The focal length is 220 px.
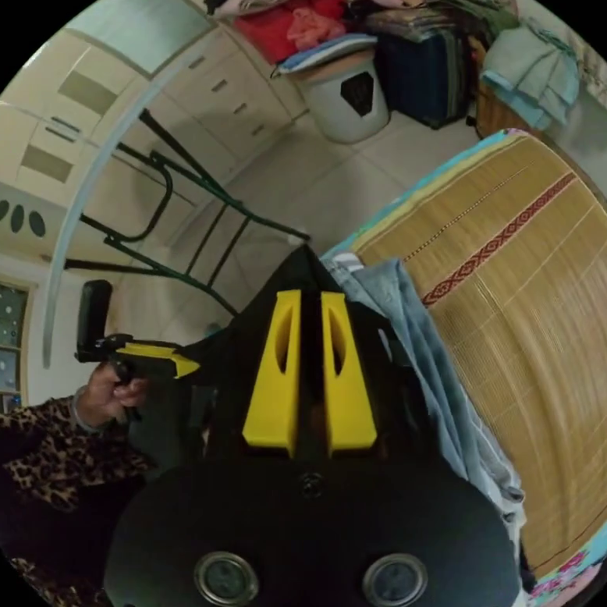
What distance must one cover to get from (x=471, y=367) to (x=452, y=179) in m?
0.266

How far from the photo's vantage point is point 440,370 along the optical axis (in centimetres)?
14.2

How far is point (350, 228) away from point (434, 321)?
748 mm

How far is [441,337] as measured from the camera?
21.1 centimetres

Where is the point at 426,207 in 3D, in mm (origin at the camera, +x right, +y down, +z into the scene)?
(164, -134, 256)

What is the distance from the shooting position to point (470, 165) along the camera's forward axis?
0.243m

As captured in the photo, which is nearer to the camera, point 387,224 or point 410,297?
point 410,297

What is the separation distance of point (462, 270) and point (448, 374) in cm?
14.7

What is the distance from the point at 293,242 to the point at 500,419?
96.4 centimetres

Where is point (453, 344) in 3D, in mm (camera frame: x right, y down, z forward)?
(165, 43, 204)

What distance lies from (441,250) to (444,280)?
1.56 inches

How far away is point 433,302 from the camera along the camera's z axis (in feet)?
0.737

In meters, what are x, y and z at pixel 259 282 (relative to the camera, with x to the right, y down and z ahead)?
(-0.206, -0.097, 1.013)

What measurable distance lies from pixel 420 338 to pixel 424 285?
0.112 m

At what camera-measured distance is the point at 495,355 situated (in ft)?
0.587

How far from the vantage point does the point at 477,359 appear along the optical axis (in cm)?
18.8

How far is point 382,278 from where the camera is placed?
0.525ft

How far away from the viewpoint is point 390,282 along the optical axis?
156 millimetres

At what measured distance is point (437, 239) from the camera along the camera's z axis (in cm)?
24.0
